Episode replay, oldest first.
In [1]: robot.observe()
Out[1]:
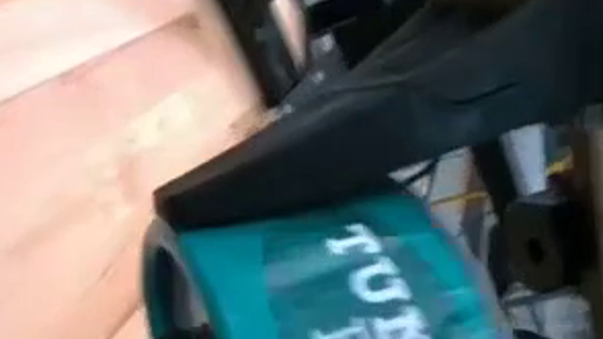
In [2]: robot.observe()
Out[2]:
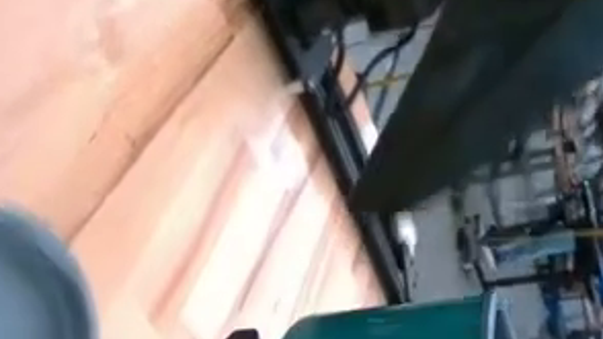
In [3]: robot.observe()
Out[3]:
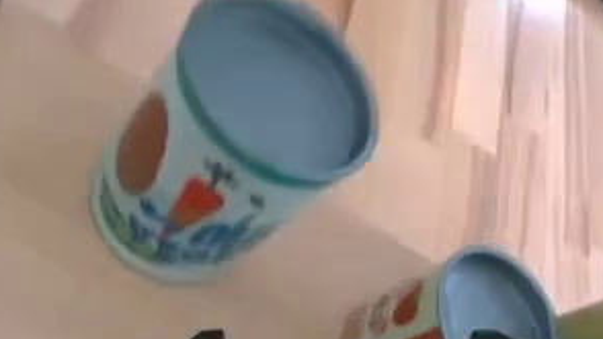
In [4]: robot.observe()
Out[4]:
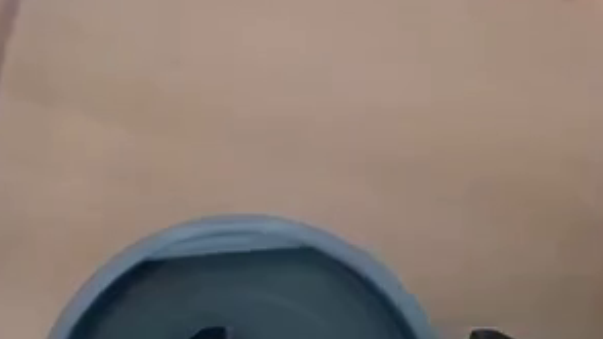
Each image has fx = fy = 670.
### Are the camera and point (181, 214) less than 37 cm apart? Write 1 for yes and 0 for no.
1

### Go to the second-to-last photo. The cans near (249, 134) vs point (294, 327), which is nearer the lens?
Checking the cans near (249, 134) against point (294, 327), the one with less depth is the cans near (249, 134).

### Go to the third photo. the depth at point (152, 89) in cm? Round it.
The camera sees point (152, 89) at a depth of 20 cm.

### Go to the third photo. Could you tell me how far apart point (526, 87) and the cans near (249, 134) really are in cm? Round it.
The Euclidean distance from point (526, 87) to the cans near (249, 134) measures 40 cm.

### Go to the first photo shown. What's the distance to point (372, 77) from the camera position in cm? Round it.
Seen from the camera, point (372, 77) lies at a depth of 10 cm.

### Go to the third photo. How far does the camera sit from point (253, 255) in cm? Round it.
The scene depth at point (253, 255) is 26 cm.

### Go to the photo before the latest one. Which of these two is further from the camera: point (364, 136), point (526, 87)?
Between point (364, 136) and point (526, 87), the one lying at greater depth is point (526, 87).

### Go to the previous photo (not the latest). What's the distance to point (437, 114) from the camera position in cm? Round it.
Along the camera's viewing axis, point (437, 114) is 45 cm out.

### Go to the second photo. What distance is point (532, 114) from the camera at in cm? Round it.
The scene depth at point (532, 114) is 10 cm.

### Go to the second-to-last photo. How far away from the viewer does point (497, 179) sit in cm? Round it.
The range from the camera to point (497, 179) is 46 cm.

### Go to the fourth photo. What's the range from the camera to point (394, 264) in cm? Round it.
Seen from the camera, point (394, 264) lies at a depth of 18 cm.

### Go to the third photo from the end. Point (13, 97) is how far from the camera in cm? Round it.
The distance from the camera to point (13, 97) is 34 cm.

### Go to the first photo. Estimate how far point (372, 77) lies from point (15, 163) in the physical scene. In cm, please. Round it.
From point (15, 163) to point (372, 77) it is 30 cm.

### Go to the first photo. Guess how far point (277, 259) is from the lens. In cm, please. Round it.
The scene depth at point (277, 259) is 8 cm.

